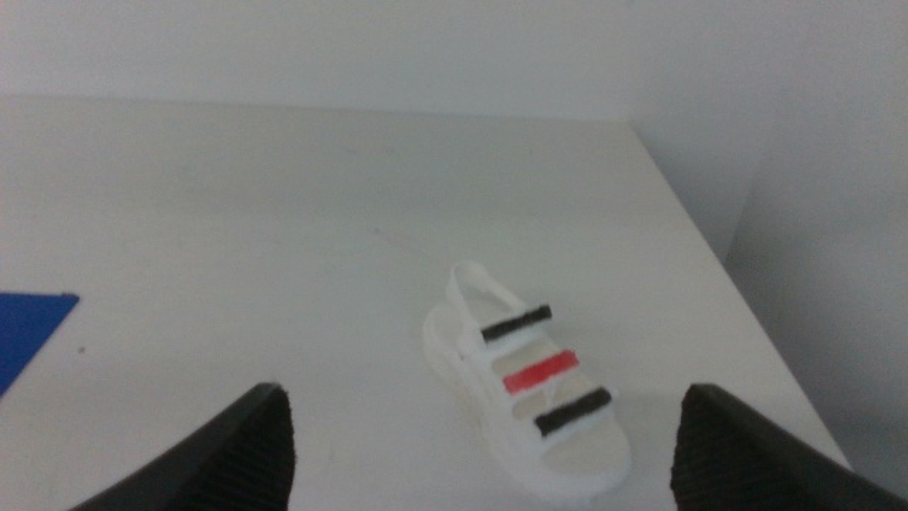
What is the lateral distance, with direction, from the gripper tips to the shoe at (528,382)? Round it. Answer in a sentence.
Centering the tool tip on the shoe at (528,382) calls for a sideways translation of 0.03 meters right.
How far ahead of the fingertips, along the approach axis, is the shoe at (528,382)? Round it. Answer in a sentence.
Projected onto the approach axis, the distance from the fingertips to the shoe at (528,382) comes to 0.15 meters.
